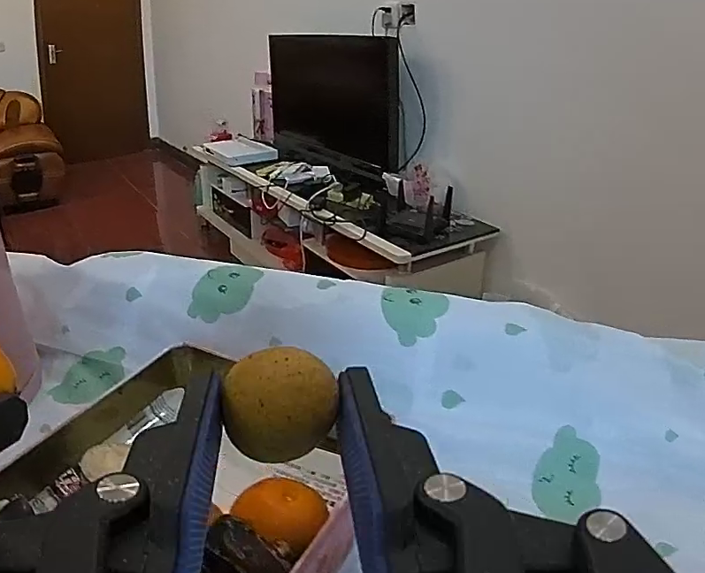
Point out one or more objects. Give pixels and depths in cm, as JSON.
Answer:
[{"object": "brownish fruit", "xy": [280, 404], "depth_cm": 11.1}]

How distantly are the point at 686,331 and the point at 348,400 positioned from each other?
1356 millimetres

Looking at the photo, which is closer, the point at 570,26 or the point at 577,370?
the point at 577,370

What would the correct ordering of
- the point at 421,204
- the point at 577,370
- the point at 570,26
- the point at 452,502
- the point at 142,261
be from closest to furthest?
the point at 452,502 → the point at 577,370 → the point at 142,261 → the point at 570,26 → the point at 421,204

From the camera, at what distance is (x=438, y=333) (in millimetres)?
338

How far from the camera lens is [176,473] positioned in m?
0.083

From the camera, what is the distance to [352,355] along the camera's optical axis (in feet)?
1.124

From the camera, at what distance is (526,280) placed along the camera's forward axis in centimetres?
156.0

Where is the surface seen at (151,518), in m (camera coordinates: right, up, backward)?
(-0.029, -0.036, -0.073)

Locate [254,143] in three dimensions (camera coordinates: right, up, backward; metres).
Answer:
(-0.433, 0.639, -2.348)

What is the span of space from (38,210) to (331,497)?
3364 millimetres

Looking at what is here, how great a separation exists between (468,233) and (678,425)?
128.3 cm

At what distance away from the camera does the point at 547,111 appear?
4.454ft

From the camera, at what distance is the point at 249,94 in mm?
2681

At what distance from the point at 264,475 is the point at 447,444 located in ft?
0.354

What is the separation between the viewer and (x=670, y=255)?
1.171 metres

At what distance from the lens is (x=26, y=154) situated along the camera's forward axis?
9.254 ft

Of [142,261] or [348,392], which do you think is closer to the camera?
[348,392]
